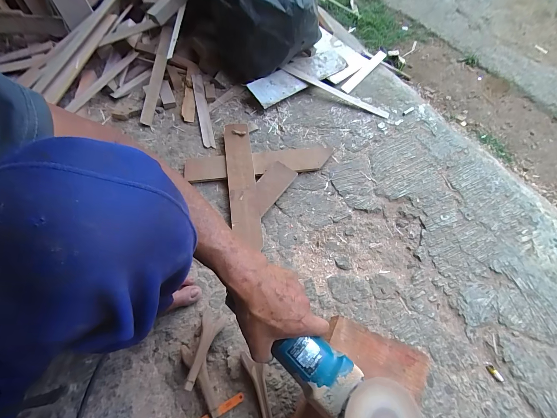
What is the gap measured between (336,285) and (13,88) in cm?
51.3

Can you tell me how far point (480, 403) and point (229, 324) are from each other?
0.439m

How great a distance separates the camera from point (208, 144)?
666 mm

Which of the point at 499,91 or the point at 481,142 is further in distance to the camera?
the point at 499,91

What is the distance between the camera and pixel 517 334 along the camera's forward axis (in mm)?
493

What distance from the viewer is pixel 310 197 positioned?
24.60 inches

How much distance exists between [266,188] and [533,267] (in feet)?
1.898

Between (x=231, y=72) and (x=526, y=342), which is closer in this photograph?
(x=526, y=342)

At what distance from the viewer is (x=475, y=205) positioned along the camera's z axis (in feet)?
2.042

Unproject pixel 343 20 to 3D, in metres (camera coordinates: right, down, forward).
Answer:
(0.283, -0.818, 1.159)

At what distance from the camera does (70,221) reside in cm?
13.1

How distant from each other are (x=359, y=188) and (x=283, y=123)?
0.267 metres

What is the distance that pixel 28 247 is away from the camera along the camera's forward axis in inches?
5.06

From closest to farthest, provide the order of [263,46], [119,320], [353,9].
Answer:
[119,320], [263,46], [353,9]

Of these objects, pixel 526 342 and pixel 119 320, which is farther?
pixel 526 342

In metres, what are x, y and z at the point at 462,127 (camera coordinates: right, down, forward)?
(0.615, -0.271, 0.892)

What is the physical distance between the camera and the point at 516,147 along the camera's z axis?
0.865 meters

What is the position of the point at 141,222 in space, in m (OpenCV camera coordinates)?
(-0.079, 0.008, 0.155)

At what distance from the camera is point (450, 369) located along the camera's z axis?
464 millimetres

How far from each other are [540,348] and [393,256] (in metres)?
0.286

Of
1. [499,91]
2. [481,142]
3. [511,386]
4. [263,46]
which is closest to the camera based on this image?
[511,386]

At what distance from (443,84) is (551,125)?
14.67 inches

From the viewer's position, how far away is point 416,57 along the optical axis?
42.47 inches
